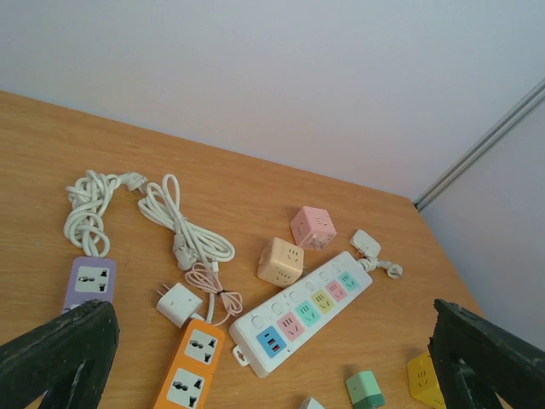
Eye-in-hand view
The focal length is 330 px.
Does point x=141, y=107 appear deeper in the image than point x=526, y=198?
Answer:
No
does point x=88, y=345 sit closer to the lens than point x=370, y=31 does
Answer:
Yes
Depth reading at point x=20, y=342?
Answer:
0.066 m
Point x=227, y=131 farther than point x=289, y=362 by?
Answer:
0.259 m
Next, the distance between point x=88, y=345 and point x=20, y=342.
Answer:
0.017 m
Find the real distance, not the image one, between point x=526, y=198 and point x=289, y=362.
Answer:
0.714 m
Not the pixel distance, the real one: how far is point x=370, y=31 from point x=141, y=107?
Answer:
0.460 m
